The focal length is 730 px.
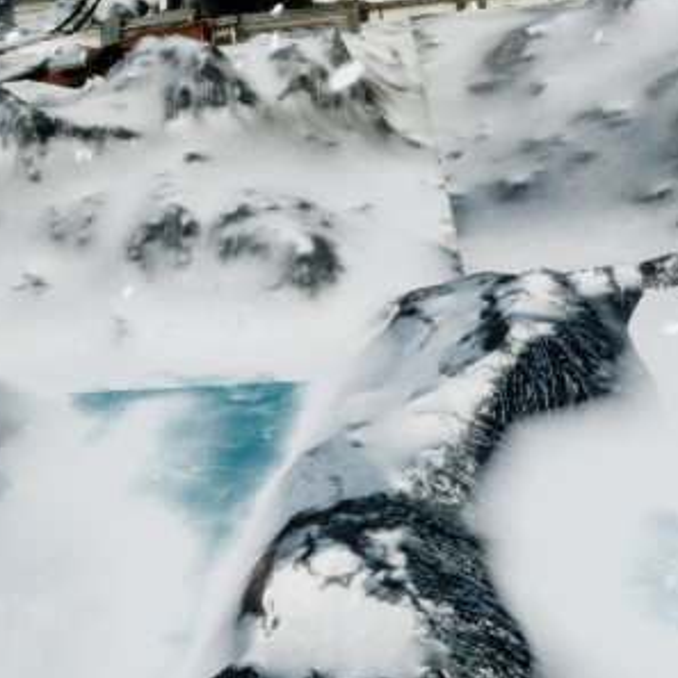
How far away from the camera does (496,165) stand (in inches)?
212

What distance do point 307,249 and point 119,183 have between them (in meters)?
1.52

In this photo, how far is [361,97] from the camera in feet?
19.0

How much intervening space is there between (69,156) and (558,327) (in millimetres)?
3523

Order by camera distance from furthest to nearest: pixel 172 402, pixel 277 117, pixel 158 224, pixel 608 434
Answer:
pixel 277 117 → pixel 158 224 → pixel 172 402 → pixel 608 434

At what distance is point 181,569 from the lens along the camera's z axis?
2.82 m

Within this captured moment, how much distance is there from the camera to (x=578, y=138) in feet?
17.0

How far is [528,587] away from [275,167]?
3.51m

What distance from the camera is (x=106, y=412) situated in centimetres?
369

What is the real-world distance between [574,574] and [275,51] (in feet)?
14.6

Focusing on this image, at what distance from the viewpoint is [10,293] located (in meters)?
4.40

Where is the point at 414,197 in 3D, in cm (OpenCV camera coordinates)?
(49, -93, 518)

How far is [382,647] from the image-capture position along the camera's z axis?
6.28 feet

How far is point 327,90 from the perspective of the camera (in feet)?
18.3

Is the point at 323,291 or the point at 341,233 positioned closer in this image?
the point at 323,291

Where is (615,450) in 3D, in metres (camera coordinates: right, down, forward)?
(1.18, 0.50, 3.19)

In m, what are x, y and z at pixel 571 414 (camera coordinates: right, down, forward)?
(1.00, 0.35, 3.24)

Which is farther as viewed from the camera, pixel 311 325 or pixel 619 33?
pixel 619 33

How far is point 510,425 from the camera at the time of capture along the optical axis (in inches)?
124

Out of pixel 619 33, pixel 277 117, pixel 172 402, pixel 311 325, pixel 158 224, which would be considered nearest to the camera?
pixel 172 402

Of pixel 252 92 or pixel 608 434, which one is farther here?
pixel 252 92

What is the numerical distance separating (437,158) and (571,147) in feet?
3.25

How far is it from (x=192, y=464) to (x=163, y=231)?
5.44ft
